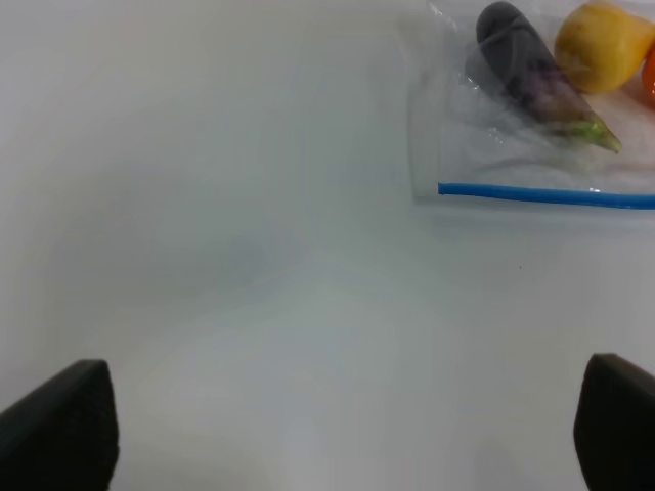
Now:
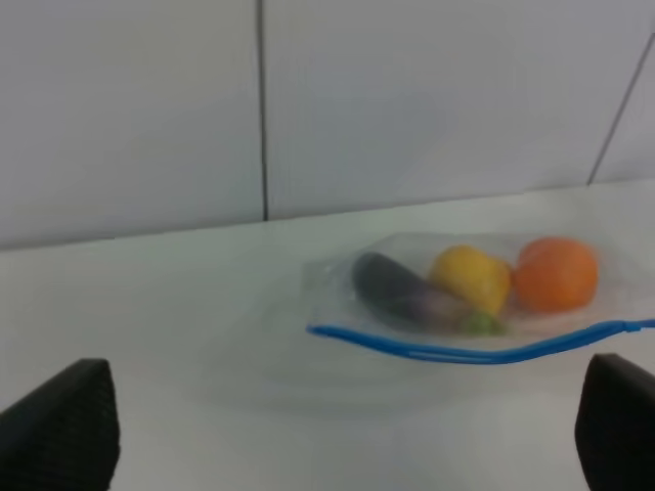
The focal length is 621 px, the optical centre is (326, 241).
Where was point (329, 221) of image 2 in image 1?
out of view
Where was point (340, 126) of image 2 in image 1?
out of view
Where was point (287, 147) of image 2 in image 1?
out of view
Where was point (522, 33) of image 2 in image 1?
out of view
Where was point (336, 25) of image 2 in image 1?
out of view
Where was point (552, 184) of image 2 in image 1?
out of view
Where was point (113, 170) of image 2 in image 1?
out of view
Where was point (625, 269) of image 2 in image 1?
out of view
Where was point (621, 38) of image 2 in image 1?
out of view
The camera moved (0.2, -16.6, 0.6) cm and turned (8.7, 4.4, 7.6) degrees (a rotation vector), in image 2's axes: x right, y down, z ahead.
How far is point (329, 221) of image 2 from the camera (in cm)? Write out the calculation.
Same point in image 1: out of view, so can't triangulate
Estimated depth ≈ 62.9 cm
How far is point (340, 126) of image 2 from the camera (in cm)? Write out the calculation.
Same point in image 1: out of view, so can't triangulate
Estimated depth ≈ 60.6 cm
